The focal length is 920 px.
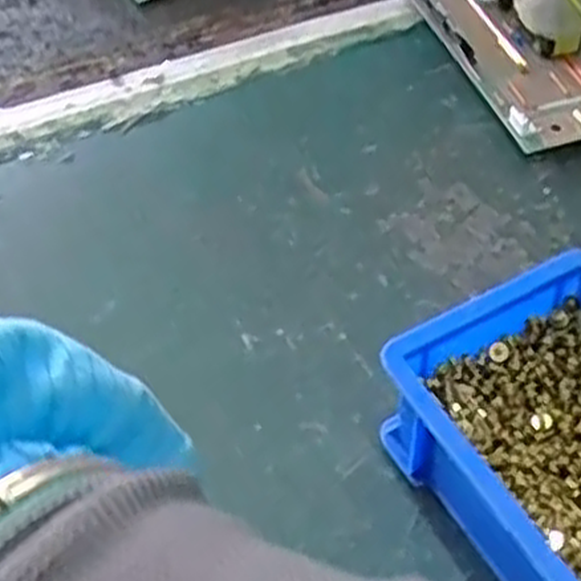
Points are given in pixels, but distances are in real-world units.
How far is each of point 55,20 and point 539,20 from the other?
0.899 ft

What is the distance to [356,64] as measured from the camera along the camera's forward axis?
51.0 cm

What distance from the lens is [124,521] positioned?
6.35 inches

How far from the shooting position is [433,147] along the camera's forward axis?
46.5 centimetres

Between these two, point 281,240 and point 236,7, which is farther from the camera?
point 236,7

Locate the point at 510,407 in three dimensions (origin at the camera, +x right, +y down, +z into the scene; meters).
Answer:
(0.079, 0.042, 0.327)

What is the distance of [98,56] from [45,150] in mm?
83

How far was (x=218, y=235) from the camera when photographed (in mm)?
420

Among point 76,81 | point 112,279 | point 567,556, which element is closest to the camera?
point 567,556

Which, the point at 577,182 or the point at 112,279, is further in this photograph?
the point at 577,182

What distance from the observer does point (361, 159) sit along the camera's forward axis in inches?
17.97

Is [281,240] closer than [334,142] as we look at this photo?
Yes

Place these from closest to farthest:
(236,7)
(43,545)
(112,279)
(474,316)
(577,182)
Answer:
1. (43,545)
2. (474,316)
3. (112,279)
4. (577,182)
5. (236,7)

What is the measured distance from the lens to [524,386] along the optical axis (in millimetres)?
332

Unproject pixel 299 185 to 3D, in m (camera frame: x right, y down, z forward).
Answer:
(0.004, -0.051, 0.443)

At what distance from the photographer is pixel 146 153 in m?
0.46

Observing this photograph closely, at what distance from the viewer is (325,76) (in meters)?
0.50

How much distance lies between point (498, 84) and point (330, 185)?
113mm

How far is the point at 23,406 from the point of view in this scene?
198 mm

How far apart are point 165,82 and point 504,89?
18.0cm

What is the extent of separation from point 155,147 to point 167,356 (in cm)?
12.5

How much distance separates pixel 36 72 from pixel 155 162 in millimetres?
102

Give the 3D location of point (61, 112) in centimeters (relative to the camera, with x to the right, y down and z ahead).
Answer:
(-11.5, -9.1, 47.8)
